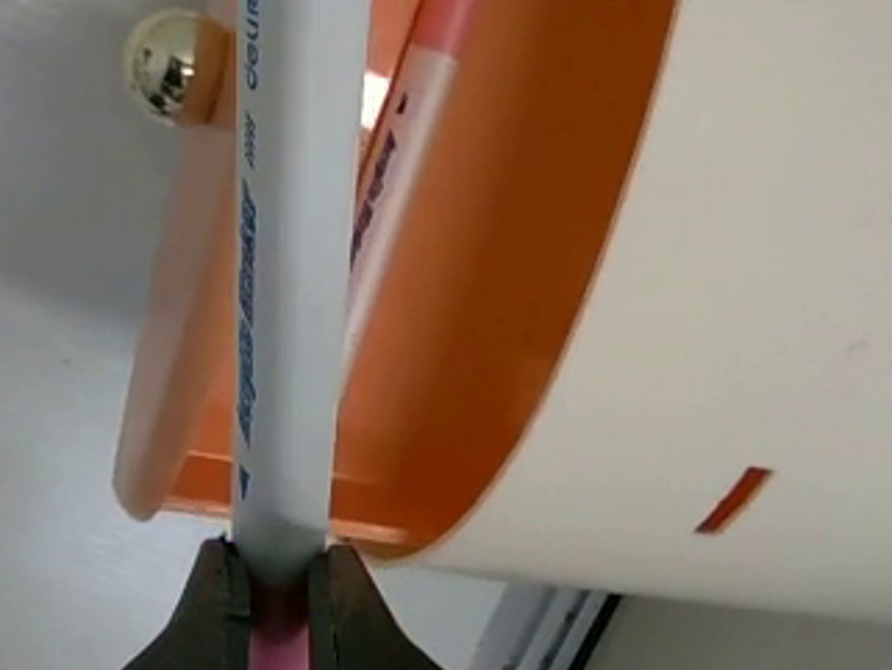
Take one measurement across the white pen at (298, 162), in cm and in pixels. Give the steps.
Actual span ≈ 1.2 cm
Edges: (238, 159), (354, 165)
Apparent span = √((354 − 238)² + (165 − 159)²) = 116 px
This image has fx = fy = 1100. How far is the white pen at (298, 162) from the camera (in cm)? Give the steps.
Depth = focal length × actual span / apparent span = 1100 × 1.2 / 116 = 11.4 cm
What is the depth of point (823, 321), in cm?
21.3
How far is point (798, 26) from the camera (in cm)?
19.4
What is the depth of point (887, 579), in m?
0.270
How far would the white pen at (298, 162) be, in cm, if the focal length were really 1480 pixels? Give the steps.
Depth = focal length × actual span / apparent span = 1480 × 1.2 / 116 = 15.3 cm
